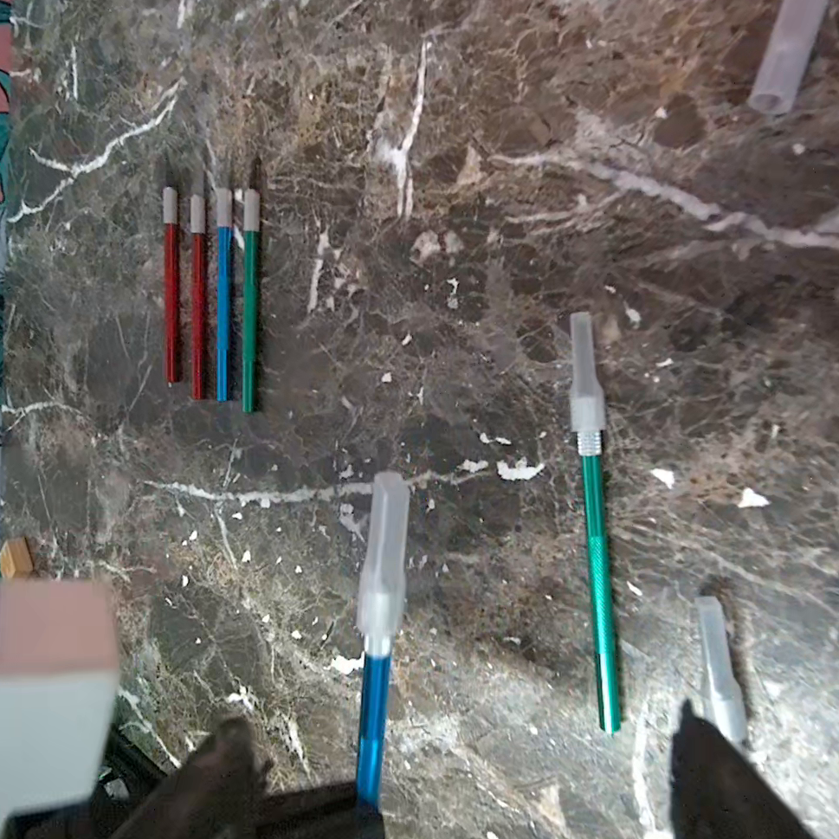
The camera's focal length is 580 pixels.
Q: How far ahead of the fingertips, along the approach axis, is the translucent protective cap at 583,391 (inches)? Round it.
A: The translucent protective cap at 583,391: 5 in.
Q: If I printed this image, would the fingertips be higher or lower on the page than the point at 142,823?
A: In the image, the fingertips appear higher than the point at 142,823.
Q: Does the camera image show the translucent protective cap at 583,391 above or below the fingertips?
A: In the camera image, the translucent protective cap at 583,391 is above the fingertips.
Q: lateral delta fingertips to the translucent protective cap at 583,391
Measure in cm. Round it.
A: Estimate: 4 cm to the right.
